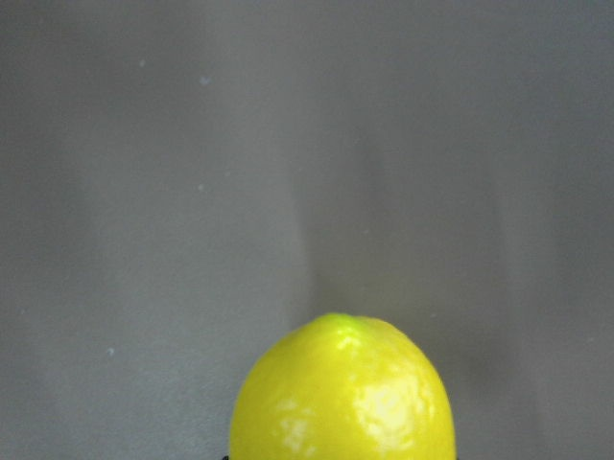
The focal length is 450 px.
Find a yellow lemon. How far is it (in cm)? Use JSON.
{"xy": [343, 388], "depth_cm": 11.8}
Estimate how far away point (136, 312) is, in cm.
17.9
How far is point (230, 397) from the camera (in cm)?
18.2
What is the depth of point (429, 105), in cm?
14.8
